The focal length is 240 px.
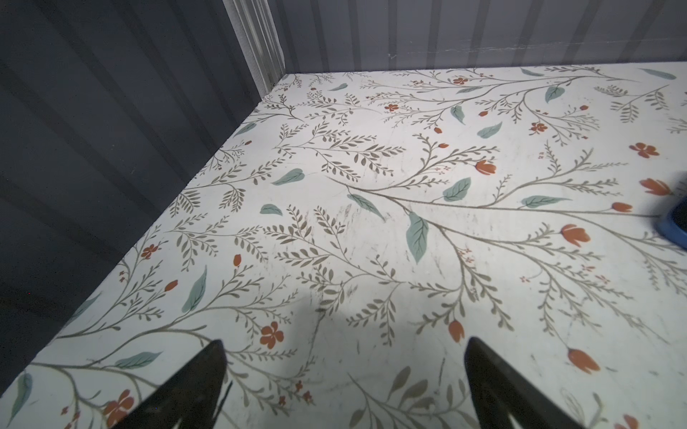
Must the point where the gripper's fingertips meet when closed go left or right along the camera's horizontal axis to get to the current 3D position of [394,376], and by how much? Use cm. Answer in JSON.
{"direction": "right", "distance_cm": 2.7}

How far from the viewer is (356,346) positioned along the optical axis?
0.137 metres

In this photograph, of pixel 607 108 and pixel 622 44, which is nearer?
pixel 607 108

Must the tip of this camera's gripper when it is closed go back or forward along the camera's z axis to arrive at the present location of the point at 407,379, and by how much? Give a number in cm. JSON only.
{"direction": "forward", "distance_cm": 2.9}

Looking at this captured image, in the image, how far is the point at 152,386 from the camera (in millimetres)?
141

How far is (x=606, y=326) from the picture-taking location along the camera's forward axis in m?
0.124

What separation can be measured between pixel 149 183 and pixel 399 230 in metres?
0.294

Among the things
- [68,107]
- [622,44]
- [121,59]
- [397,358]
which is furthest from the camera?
[622,44]

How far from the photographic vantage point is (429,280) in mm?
153

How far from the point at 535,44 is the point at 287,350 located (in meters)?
0.424

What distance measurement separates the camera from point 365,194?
8.16 inches

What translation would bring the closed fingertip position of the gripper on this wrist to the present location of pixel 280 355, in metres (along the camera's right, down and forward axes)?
(-0.036, 0.027, 0.045)

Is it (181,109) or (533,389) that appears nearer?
(533,389)

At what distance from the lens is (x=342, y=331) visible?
0.469 feet

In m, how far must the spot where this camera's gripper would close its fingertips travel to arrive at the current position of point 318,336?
0.053

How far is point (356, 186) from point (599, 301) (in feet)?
0.549

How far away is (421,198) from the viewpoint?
0.195 m

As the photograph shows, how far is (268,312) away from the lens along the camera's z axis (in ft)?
0.516

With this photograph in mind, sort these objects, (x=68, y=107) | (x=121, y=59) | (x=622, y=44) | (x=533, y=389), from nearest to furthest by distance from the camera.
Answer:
1. (x=533, y=389)
2. (x=68, y=107)
3. (x=121, y=59)
4. (x=622, y=44)

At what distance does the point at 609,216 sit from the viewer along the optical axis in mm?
160

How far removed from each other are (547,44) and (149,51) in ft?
1.578

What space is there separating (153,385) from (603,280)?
268 mm

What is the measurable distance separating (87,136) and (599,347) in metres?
0.414

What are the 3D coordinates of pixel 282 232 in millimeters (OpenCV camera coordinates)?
(-49, 14, 196)

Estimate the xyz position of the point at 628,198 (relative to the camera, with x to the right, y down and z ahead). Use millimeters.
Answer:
(197, -10, 166)

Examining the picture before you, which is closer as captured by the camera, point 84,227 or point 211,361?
point 211,361

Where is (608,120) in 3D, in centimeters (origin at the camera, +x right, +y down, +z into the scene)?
(23.6, -7.9, 21.4)
